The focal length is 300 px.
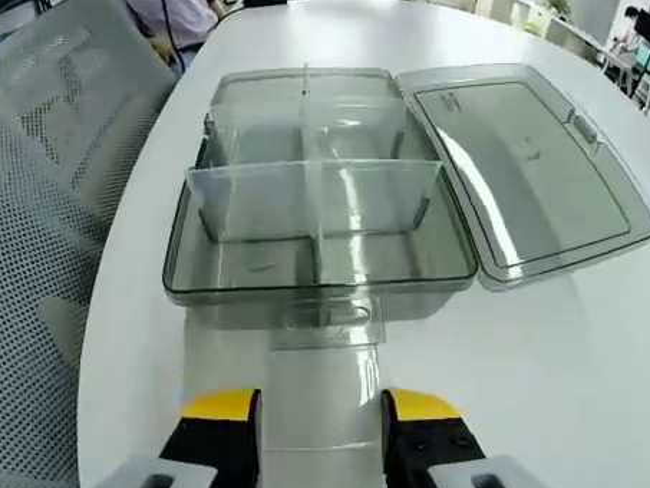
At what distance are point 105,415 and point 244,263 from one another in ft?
0.373

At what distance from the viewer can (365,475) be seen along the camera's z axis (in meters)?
0.100

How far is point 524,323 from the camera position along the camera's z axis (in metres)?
0.139

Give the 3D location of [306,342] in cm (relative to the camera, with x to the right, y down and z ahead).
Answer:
(-0.8, 4.5, 13.3)

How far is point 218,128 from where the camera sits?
0.155m

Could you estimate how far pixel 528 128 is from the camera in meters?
0.149

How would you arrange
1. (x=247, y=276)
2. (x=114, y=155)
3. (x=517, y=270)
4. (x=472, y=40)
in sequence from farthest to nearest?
(x=472, y=40), (x=114, y=155), (x=247, y=276), (x=517, y=270)

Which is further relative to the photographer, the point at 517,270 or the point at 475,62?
the point at 475,62

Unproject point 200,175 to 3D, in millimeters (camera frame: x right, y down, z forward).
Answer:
(-52, -29, 117)

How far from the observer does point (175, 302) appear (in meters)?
0.094

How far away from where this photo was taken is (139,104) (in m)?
0.239

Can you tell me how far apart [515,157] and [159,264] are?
21.1cm

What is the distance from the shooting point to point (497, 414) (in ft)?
0.372

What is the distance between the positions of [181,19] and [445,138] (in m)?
1.176

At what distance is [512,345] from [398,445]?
0.342ft

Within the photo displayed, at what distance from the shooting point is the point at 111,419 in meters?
0.103

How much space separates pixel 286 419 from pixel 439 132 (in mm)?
174

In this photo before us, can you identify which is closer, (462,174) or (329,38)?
(462,174)

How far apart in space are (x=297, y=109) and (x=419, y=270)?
0.353 ft

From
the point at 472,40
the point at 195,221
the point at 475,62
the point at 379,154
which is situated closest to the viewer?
the point at 195,221

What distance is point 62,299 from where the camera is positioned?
140 mm

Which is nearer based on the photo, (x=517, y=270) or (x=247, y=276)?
(x=517, y=270)

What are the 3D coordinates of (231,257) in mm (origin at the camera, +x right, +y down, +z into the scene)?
(-49, 7, 155)
